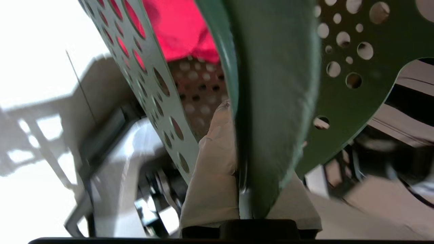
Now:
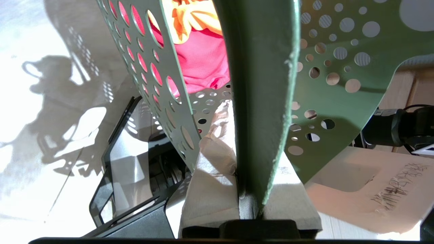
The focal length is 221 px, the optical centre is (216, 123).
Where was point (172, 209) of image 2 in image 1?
out of view
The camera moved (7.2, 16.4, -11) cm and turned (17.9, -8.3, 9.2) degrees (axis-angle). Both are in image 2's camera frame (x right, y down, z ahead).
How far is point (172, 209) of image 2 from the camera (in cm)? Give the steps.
Match in image 1: out of view, so can't triangulate
Estimated depth ≈ 32.3 cm
